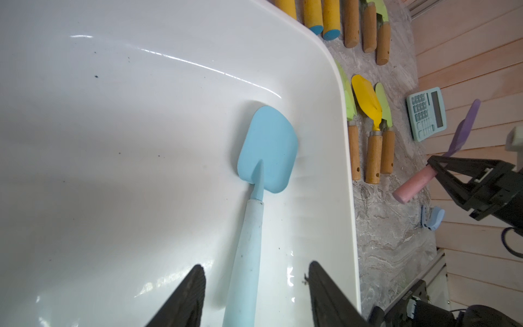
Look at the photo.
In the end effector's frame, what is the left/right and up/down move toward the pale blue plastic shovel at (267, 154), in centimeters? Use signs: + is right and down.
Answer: [+1.2, -1.1]
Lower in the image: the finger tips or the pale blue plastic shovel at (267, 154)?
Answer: The finger tips
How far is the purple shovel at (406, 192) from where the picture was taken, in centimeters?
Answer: 33.2
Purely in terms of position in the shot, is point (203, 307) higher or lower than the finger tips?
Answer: Lower
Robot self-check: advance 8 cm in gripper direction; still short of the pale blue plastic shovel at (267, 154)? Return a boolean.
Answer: True
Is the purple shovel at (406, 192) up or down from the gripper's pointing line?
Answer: down
